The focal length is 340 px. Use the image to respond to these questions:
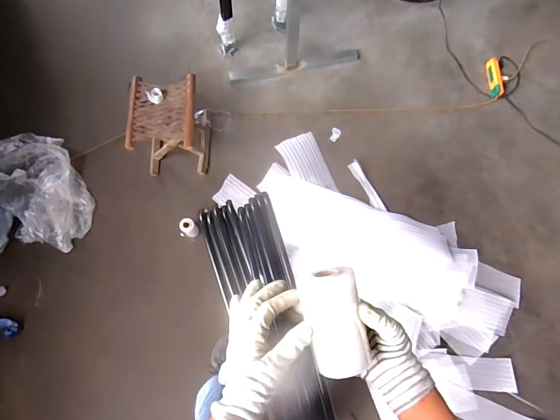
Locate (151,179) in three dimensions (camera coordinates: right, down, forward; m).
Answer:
(-0.547, -0.131, 1.437)

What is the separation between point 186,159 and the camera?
143.7 centimetres

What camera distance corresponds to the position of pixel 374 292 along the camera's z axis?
4.407ft

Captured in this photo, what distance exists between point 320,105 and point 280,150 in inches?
12.05

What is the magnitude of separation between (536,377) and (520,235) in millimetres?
543

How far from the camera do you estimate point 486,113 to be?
1.62m

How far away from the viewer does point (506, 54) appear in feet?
5.45

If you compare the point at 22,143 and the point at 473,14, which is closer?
the point at 22,143

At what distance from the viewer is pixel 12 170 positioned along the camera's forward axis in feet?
4.51

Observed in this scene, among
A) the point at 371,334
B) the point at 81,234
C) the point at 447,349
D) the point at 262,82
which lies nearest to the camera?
the point at 371,334

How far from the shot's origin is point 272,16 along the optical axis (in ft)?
5.55

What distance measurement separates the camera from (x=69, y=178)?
138.7 centimetres

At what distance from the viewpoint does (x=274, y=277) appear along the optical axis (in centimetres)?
44.5

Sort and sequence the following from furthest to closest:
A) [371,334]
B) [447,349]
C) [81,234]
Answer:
1. [81,234]
2. [447,349]
3. [371,334]

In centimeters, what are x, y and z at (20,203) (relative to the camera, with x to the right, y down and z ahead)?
(-101.9, -2.7, 132.6)

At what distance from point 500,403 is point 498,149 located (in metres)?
1.03

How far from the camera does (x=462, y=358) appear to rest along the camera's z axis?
48.54 inches

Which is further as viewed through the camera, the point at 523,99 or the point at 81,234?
the point at 523,99

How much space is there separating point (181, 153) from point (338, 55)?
874 mm

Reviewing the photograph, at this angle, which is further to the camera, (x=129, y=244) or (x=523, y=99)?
(x=523, y=99)

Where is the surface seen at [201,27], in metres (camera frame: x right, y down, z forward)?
(-0.385, -0.895, 1.659)

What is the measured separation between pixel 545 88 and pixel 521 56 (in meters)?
0.20

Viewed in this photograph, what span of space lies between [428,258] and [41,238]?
4.913 ft
